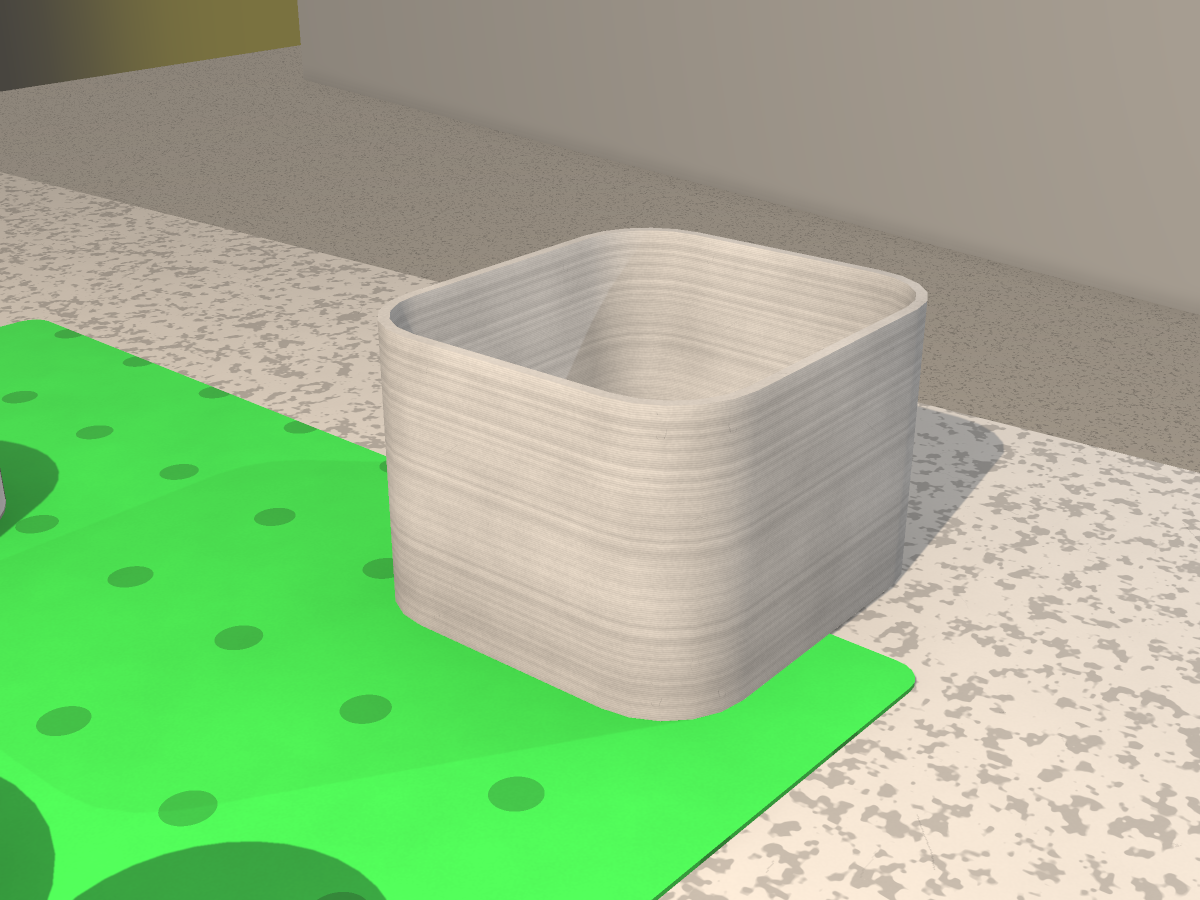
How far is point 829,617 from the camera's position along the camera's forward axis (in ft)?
1.304

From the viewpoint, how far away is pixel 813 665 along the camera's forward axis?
38.5 centimetres

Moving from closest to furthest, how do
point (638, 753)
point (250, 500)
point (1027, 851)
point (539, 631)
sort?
point (1027, 851), point (638, 753), point (539, 631), point (250, 500)

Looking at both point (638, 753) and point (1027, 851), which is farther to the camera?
point (638, 753)

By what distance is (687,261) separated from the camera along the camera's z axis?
0.463 meters

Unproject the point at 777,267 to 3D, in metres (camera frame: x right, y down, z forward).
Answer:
(0.054, -0.055, 0.443)

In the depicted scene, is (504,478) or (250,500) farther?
(250,500)

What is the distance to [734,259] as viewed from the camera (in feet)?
1.483

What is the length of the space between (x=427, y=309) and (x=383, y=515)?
0.287ft

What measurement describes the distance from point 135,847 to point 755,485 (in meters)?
0.161

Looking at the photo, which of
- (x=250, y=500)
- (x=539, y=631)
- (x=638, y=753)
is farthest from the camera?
(x=250, y=500)

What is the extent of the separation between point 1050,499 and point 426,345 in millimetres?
228

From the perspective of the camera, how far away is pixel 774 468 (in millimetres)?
352

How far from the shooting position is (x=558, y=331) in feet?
1.492

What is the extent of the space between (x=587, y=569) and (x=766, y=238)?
314.1 centimetres

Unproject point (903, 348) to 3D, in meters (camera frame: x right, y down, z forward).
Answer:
(0.081, -0.027, 0.390)

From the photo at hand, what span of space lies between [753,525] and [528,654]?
0.071m

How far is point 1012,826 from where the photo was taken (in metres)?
0.327

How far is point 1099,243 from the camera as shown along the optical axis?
9.980 feet

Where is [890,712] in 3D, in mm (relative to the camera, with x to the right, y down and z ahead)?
(73, 66, 368)

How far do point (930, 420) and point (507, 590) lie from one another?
0.227m

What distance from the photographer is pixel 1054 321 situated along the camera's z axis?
9.428ft
